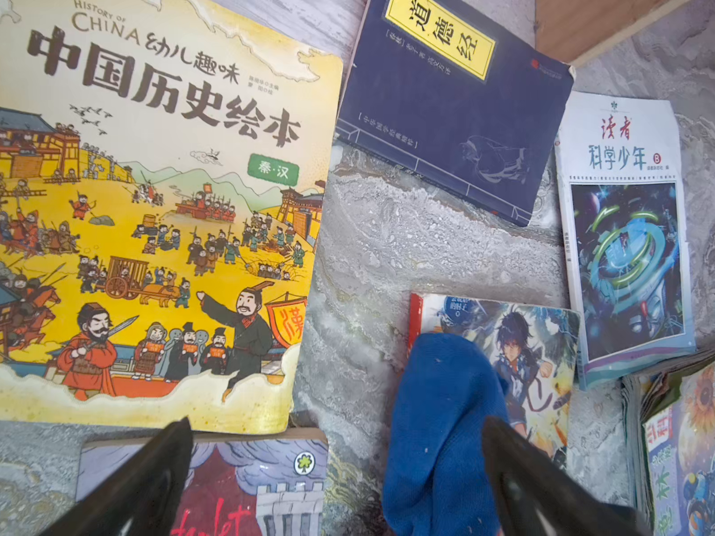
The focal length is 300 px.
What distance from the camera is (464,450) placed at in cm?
19.7

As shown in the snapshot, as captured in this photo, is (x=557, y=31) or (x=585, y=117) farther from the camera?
(x=585, y=117)

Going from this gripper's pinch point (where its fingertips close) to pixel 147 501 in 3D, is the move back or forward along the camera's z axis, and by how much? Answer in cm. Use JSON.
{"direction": "back", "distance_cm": 2.2}

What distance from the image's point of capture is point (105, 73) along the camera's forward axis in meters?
0.151

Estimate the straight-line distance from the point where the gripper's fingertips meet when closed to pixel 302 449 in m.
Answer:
0.103

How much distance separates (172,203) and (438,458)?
0.217 m

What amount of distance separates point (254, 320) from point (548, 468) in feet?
0.478

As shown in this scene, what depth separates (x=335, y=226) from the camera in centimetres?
20.7

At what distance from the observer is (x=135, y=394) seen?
0.498ft

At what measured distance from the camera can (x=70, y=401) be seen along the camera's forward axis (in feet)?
0.464

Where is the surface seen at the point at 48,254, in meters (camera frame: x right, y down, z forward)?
(-0.155, -0.006, 0.140)

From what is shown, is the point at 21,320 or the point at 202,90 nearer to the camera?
the point at 21,320

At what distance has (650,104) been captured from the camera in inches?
13.59

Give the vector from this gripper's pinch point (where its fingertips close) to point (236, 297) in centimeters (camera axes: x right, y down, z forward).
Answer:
(-6.5, -3.3, 7.6)

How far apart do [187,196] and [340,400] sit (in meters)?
0.154

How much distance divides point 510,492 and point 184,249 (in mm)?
173

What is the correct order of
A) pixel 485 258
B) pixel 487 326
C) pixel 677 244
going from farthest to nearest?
pixel 677 244, pixel 485 258, pixel 487 326

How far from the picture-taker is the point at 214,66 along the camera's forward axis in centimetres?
17.3

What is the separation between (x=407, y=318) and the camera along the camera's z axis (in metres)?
0.227

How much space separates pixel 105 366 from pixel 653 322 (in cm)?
48.2

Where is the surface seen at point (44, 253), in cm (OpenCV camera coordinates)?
(-15.7, -0.7, 13.9)

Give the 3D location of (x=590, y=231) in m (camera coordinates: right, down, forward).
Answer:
(0.222, -0.033, 0.305)

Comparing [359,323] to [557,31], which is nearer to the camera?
[359,323]

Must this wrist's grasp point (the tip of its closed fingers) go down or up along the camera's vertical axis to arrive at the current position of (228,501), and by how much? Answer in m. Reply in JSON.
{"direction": "down", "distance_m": 0.075}

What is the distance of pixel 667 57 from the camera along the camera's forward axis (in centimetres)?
38.1

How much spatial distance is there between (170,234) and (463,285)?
0.689ft

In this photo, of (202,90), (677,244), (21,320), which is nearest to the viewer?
(21,320)
